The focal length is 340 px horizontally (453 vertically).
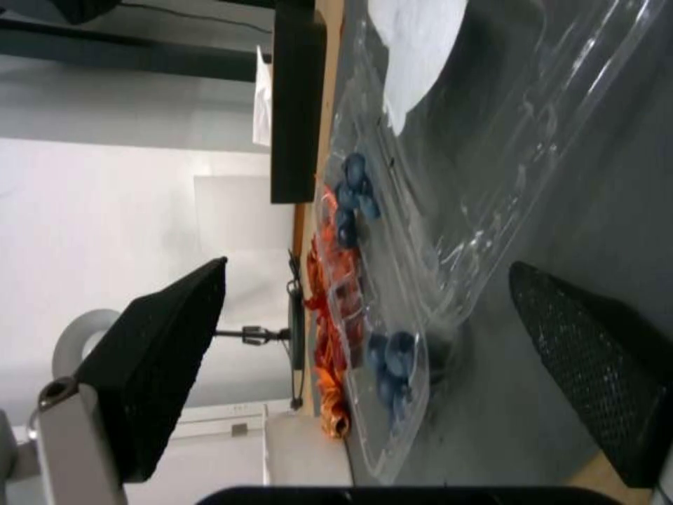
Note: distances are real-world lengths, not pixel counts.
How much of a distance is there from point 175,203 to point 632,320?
815 millimetres

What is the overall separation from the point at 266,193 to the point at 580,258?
695 millimetres

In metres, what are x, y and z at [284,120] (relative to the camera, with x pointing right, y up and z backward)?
(-0.085, 0.164, -0.547)

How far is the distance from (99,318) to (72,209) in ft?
0.887

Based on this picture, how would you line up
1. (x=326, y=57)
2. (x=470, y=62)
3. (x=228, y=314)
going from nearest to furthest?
(x=470, y=62) → (x=326, y=57) → (x=228, y=314)

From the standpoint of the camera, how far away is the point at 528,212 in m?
0.123

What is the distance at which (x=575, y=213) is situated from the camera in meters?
0.105

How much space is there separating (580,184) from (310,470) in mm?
317

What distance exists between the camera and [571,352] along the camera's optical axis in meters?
0.088

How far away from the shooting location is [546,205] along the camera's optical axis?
0.116m

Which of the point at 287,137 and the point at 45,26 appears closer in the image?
the point at 287,137

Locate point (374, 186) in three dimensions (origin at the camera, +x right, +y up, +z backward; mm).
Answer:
(26, 37, -243)

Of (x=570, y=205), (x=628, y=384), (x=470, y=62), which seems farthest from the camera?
(x=470, y=62)

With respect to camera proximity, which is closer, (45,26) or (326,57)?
(326,57)

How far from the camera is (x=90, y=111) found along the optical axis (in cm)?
71.8

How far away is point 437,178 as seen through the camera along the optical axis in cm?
18.4

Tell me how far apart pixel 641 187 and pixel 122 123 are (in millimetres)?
853

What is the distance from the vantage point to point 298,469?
34.1 cm

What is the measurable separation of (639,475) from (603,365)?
17mm

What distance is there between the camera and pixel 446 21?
0.415 feet

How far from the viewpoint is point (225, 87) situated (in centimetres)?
86.0

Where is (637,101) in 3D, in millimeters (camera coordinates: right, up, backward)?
(78, 30, -87)

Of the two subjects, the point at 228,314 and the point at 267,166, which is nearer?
the point at 267,166
